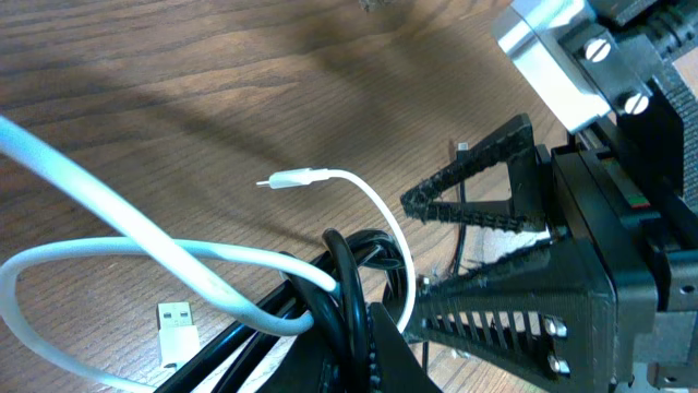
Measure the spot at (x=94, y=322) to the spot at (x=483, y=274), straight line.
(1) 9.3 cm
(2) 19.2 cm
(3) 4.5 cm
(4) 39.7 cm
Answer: (2) 19.2 cm
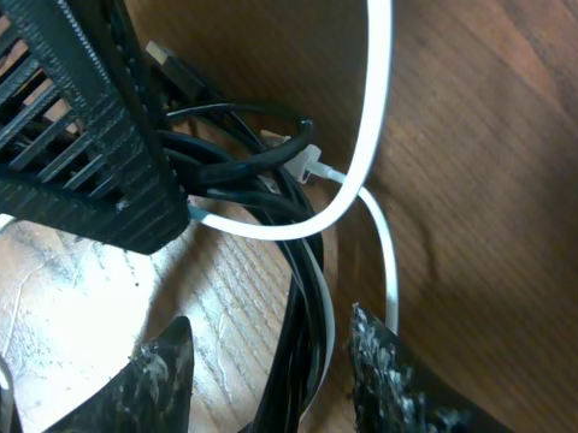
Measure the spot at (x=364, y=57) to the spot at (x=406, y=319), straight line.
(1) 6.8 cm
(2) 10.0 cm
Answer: (2) 10.0 cm
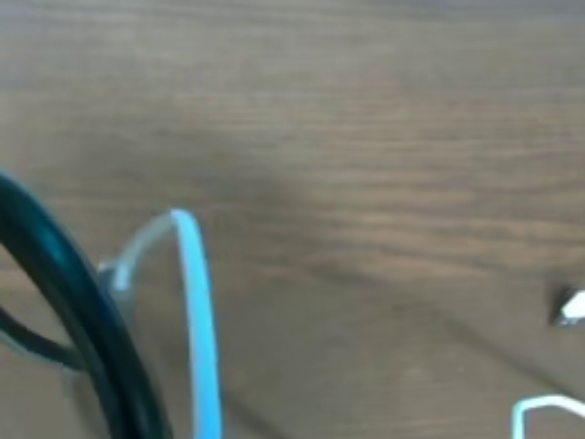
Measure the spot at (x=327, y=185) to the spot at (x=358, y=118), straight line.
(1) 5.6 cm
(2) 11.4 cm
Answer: (1) 5.6 cm
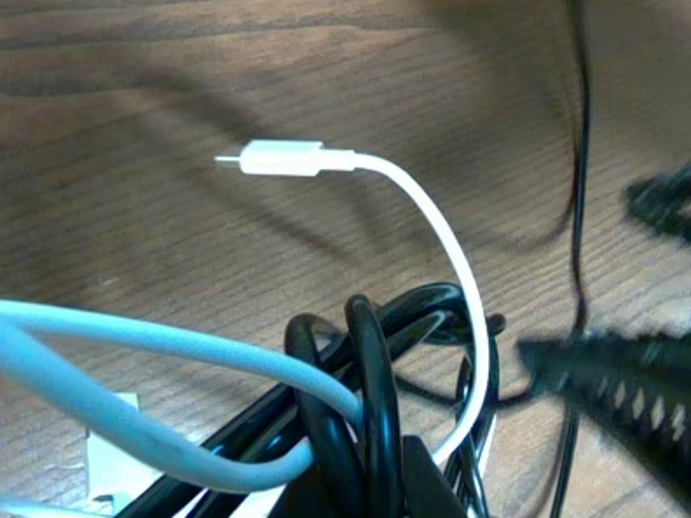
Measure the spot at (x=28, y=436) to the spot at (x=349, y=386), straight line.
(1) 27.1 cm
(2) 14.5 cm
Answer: (2) 14.5 cm
